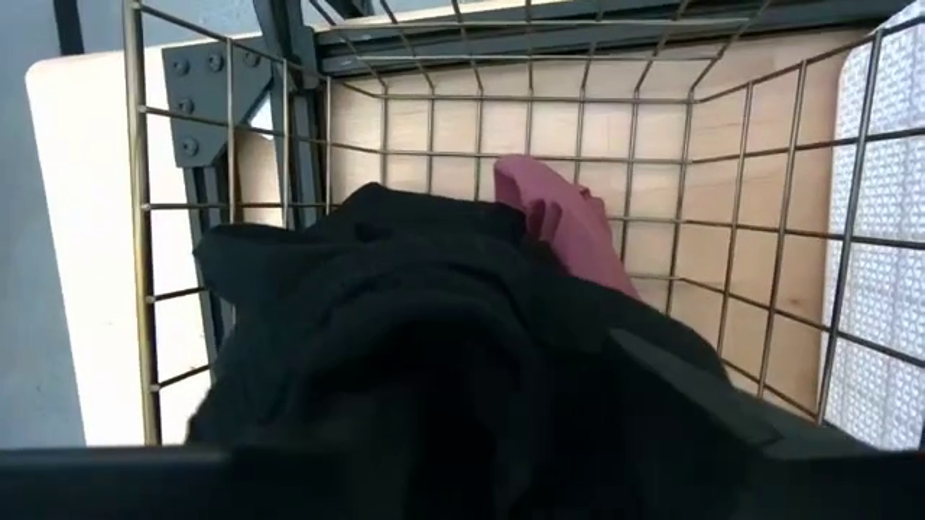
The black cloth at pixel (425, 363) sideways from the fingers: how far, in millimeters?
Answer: left 17 mm
